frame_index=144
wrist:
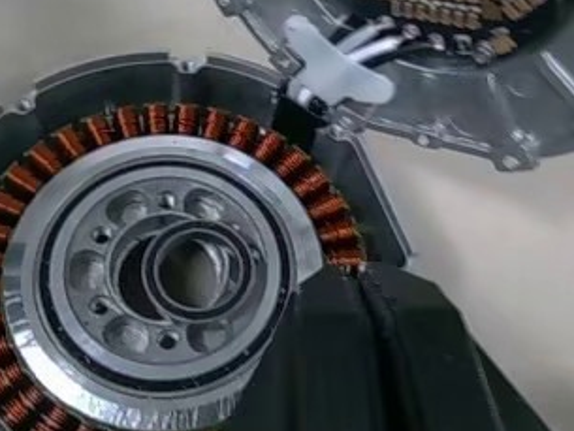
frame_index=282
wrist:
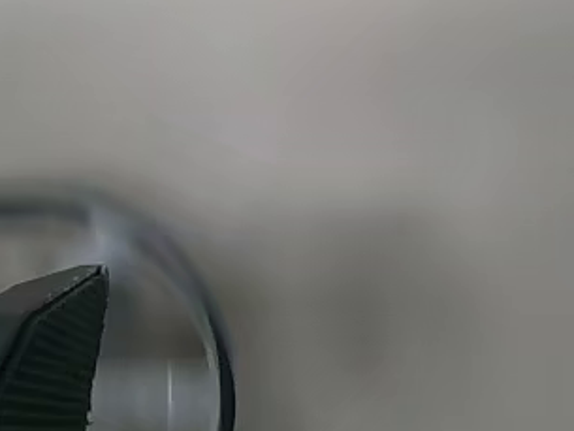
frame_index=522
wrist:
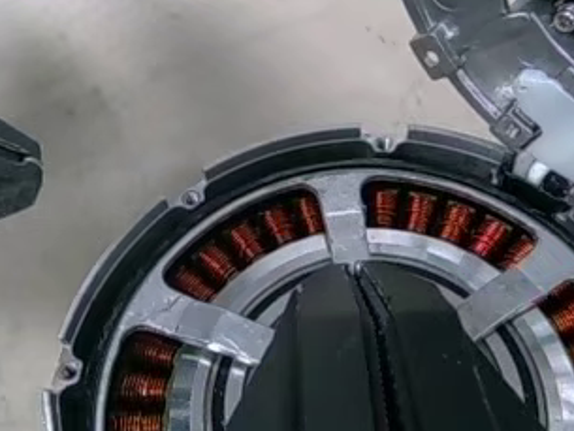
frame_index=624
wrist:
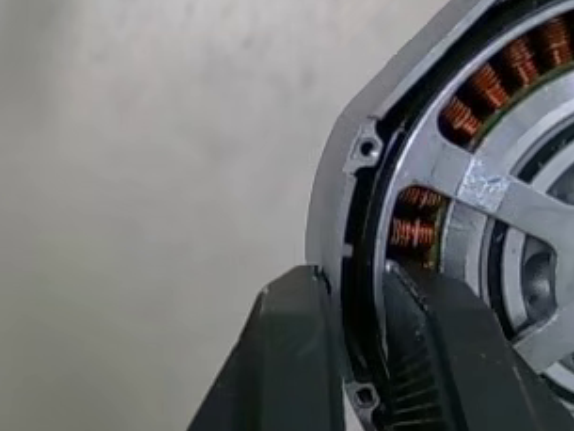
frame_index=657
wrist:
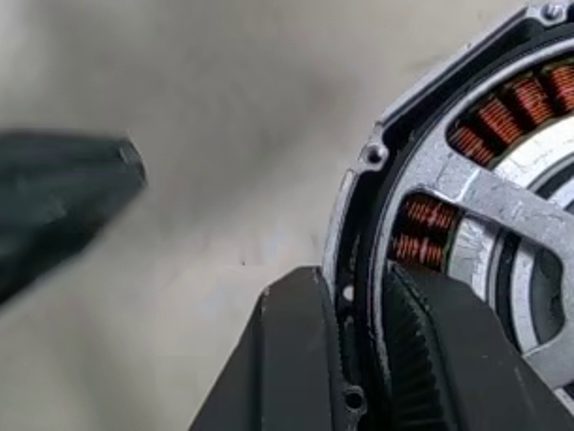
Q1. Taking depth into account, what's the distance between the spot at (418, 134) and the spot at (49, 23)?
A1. 11.4 cm.

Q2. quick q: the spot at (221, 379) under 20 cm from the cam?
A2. Yep.

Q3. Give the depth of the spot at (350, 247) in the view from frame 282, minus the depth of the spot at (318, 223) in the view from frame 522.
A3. 2.1 cm.

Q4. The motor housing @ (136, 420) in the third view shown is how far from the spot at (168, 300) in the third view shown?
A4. 1.8 cm.

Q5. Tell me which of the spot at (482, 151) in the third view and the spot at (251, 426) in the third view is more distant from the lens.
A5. The spot at (482, 151) in the third view.

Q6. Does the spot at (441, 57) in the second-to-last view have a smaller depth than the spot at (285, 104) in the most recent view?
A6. Yep.

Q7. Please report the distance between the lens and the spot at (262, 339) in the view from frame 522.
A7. 10.7 cm.

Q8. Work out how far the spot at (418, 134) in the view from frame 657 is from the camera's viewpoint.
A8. 10.2 cm.

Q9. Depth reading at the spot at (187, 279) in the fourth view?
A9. 15.1 cm.

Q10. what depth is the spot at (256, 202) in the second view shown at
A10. 15.1 cm.

